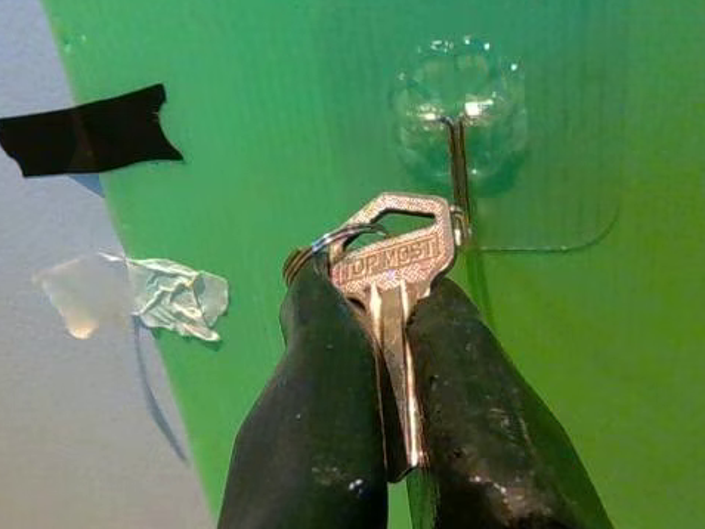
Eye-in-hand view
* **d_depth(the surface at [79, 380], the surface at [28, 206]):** 3.5 cm.
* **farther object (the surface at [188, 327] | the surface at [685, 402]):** The surface at [188, 327].
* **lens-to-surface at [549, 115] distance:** 11.9 cm.
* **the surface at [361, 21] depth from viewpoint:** 12.4 cm.
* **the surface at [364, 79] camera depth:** 12.9 cm.
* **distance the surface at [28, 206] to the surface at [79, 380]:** 7.2 cm.
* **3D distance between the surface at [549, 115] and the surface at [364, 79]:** 3.9 cm.
